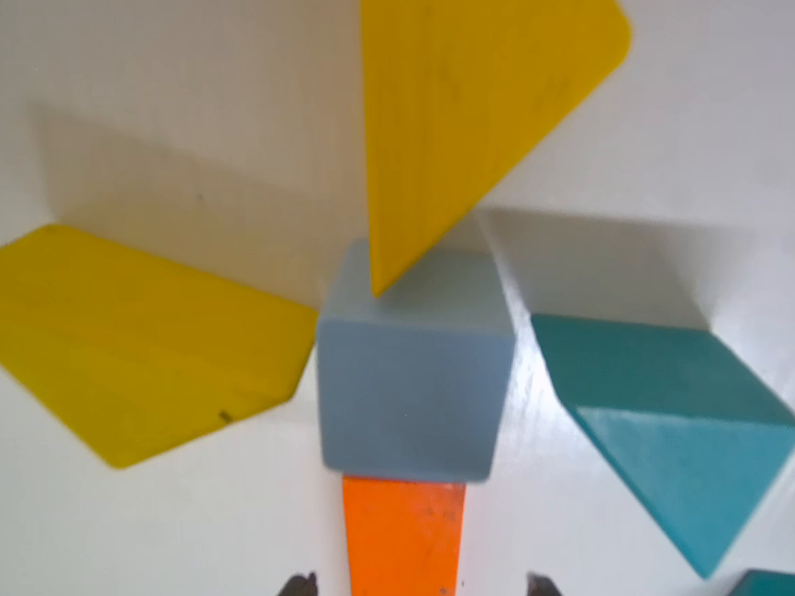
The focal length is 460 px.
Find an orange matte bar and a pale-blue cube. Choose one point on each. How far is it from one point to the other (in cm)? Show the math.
Orange matte bar: pixel (403, 573), depth ≈ 12.2 cm
Pale-blue cube: pixel (410, 387), depth ≈ 7.2 cm
Gap across the image ≈ 5.1 cm
Depth gap = 12.2 - 7.2 = 5.0 cm
Straight-line distance = √(gap across the image² + depth gap²) = √(5.1² + 5.0²) = 7.1 cm
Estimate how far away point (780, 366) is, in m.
0.104
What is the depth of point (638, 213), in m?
0.087
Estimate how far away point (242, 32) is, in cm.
7.4
